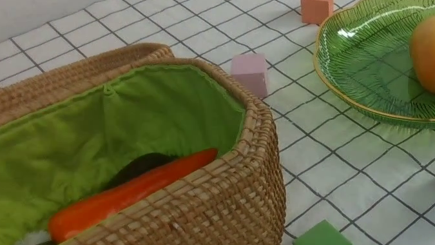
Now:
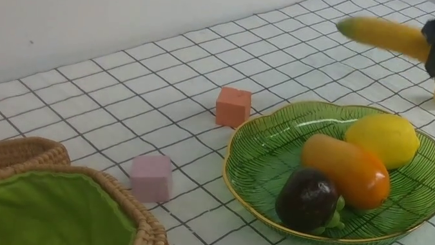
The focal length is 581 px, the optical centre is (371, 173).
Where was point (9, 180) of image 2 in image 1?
[128, 74]
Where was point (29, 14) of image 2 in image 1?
out of view
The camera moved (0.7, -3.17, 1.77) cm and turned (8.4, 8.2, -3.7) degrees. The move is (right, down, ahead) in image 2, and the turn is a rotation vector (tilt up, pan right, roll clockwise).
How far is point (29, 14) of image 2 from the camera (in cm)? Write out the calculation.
In image 1: out of view, so can't triangulate
Estimated depth ≈ 75.1 cm
